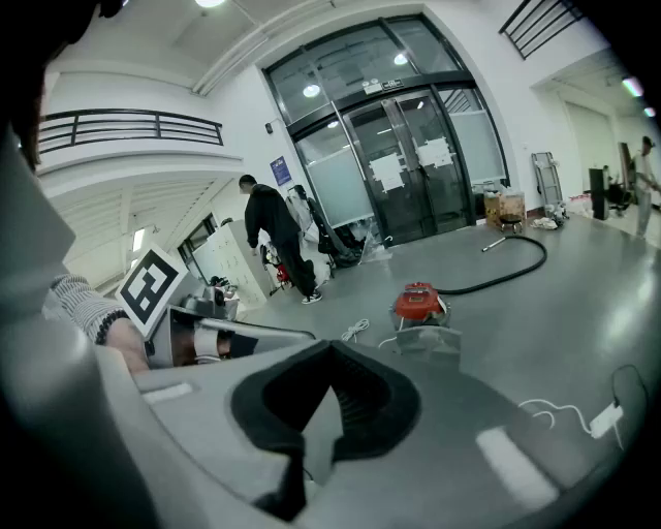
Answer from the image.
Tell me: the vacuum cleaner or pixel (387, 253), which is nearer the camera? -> The vacuum cleaner is closer to the camera.
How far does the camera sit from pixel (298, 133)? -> Its depth is about 2.31 m.
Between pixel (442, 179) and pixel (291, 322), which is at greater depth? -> Pixel (442, 179) is further.
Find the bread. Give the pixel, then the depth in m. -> I don't see any bread in this image.
